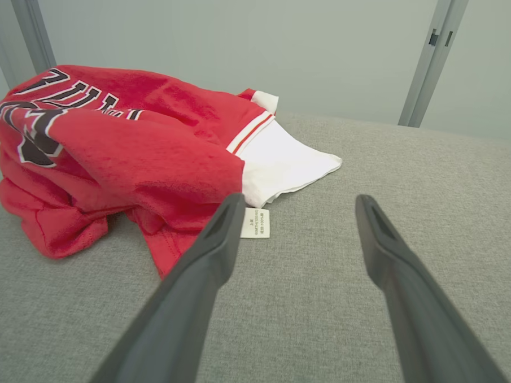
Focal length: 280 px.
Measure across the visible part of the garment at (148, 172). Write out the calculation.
Physical size ≈ 23.2 cm
Opposite edges: (0, 147), (277, 195)
Size in pixels = √((277 - 0)² + (195 - 147)²) = 281 px
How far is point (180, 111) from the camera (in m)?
0.286
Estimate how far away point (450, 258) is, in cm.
22.9
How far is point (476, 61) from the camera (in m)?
0.700
